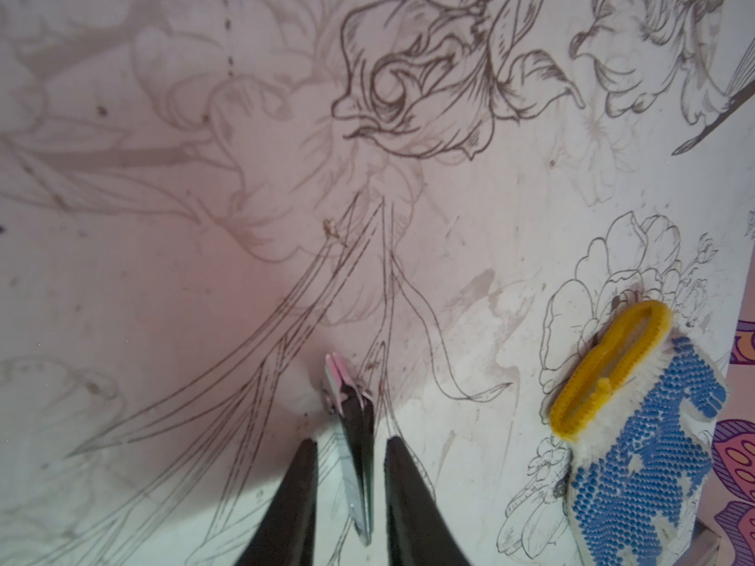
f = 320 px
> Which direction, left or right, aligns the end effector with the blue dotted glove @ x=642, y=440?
Right
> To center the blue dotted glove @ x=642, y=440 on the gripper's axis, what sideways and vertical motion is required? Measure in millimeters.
157 mm right / 64 mm down
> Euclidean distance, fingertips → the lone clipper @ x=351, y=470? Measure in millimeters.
Roughly 4 mm
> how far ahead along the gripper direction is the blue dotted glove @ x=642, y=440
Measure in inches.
Roughly 2.2 in
